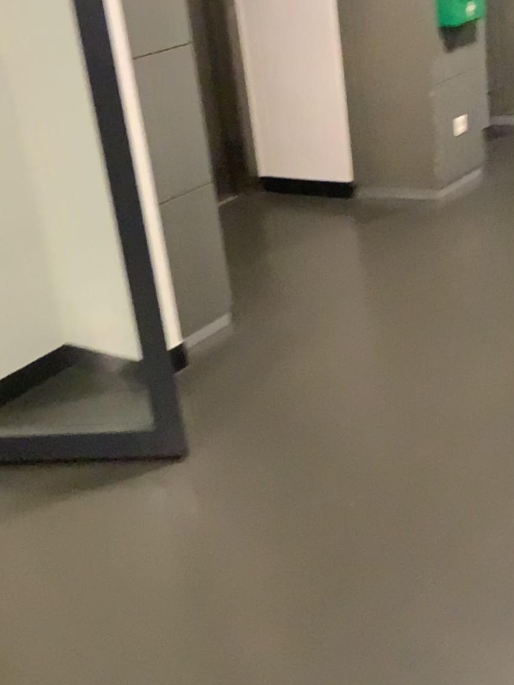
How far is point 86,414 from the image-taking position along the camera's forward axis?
324 centimetres

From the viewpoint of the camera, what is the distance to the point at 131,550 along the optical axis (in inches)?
98.2

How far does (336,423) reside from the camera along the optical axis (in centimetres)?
293

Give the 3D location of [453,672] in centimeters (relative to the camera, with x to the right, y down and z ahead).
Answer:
(39, 65, 197)

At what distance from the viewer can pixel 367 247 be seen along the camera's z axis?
436cm

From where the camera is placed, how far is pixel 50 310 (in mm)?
3490

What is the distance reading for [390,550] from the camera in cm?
235

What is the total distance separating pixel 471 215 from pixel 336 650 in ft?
9.46

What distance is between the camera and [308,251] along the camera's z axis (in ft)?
14.4

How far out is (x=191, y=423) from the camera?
3.05m

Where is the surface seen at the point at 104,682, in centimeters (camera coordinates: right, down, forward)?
(-32, 71, 208)

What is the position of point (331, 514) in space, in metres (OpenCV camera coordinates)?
(0.19, 0.44, 2.52)

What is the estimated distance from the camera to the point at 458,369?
3.14 m

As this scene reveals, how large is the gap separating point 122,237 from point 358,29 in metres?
2.59

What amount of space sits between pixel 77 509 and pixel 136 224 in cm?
82
